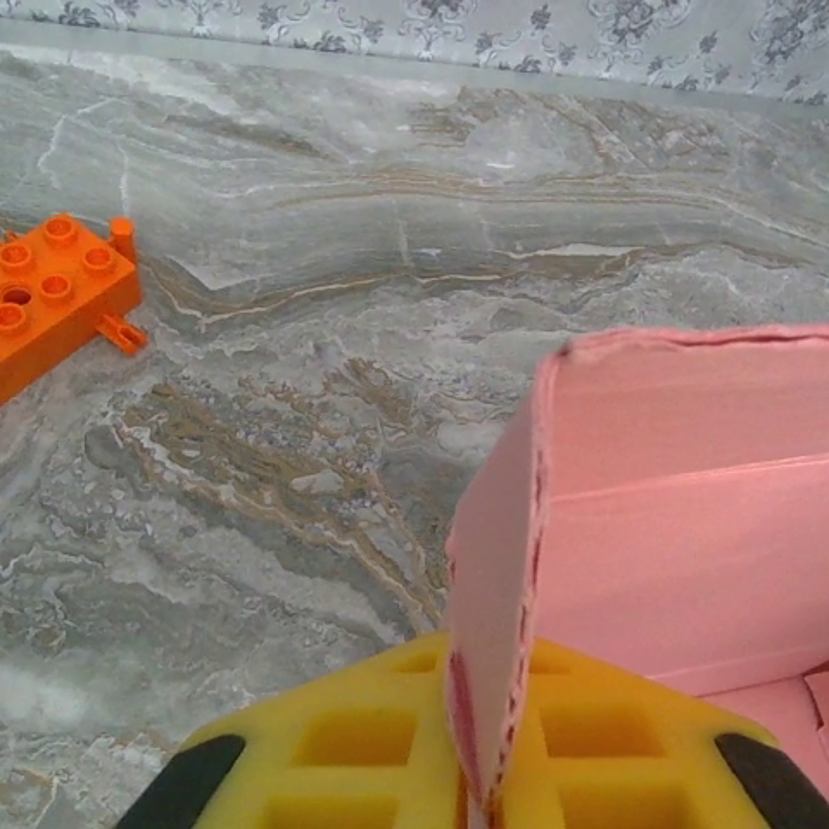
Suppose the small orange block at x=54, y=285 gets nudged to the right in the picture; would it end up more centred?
Yes
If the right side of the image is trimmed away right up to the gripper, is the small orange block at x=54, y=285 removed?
No
